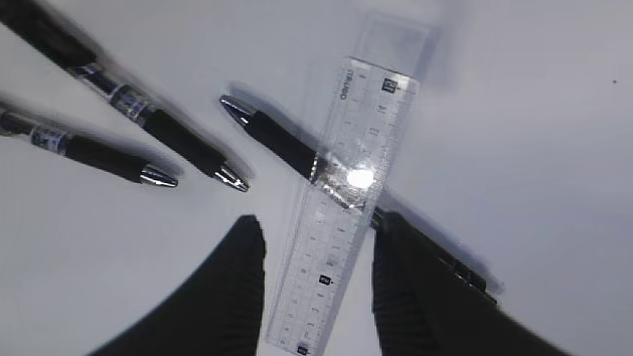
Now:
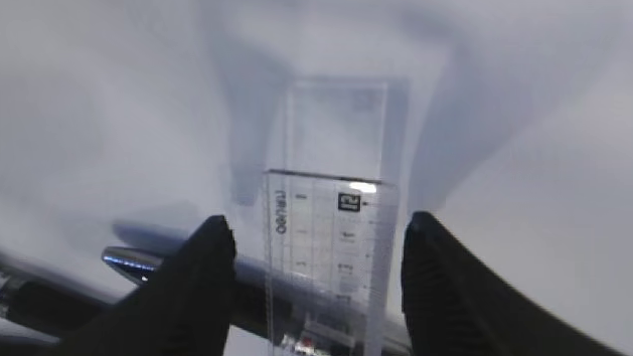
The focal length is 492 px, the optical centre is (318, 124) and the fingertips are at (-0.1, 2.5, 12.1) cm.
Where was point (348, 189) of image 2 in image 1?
[391, 77]
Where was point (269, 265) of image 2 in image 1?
[327, 122]
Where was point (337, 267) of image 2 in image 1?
[369, 129]
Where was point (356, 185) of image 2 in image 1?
[397, 76]
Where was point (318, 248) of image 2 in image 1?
[361, 114]
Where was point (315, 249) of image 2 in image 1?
[359, 114]
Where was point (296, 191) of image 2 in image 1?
[360, 72]
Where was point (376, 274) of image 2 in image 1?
[391, 139]
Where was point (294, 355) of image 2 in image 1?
[321, 192]
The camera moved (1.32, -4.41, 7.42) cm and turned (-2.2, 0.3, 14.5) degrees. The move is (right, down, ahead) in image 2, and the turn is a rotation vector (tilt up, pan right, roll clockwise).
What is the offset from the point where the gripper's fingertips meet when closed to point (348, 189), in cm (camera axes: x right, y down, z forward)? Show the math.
Same point in image 1: (391, 77)
Lens distortion: small
With the camera's turn undone = (391, 77) rotated by (2.2, -0.3, -14.5) degrees = (372, 42)
Disparity in y = 42 - 189 = -147 px
Pixels from centre = 42 - 124 = -82 px
Depth = (focal length * move down - pixels from centre * move ahead) / disparity = (492 * (-4.41) - (-82) * 7.42) / (-147) = (-2169.72 - (-608.44)) / (-147) = -1561.28 / (-147) = 10.6 cm
Right of the camera = (x - centre x) * depth / focal length = (348 - 318) * 10.6 / 492 = 0.6 cm
Down from the camera = (y - centre y) * depth / focal length = (189 - 124) * 10.6 / 492 = 1.4 cm
Offset = (right, down, depth) - fingertips = (0.6, 1.4, 10.6) - (-0.1, 2.5, 12.1) = (0.7, -1.1, -1.5) cm
Between the fingers? maybe
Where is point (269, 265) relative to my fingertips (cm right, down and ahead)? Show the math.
Same point in image 1: (327, 122)
Lens distortion: small
With the camera's turn undone = (327, 122) rotated by (2.2, -0.3, -14.5) degrees = (321, 101)
Disparity in y = 101 - 265 = -164 px
Pixels from centre = 101 - 124 = -23 px
Depth = (focal length * move down - pixels from centre * move ahead) / disparity = (492 * (-4.41) - (-23) * 7.42) / (-164) = (-2169.72 - (-170.66)) / (-164) = -1999.06 / (-164) = 12.2 cm
Right of the camera = (x - centre x) * depth / focal length = (269 - 318) * 12.2 / 492 = -1.2 cm
Down from the camera = (y - centre y) * depth / focal length = (265 - 124) * 12.2 / 492 = 3.5 cm
Offset = (right, down, depth) - fingertips = (-1.2, 3.5, 12.2) - (-0.1, 2.5, 12.1) = (-1.1, 1.0, 0.1) cm
Between the fingers? yes
